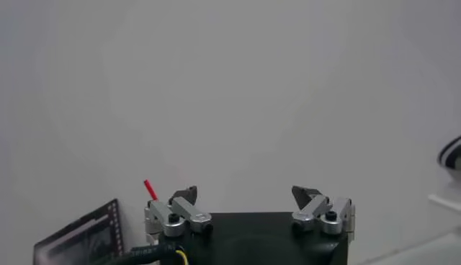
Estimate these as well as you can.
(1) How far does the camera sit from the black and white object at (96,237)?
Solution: 29.0 inches
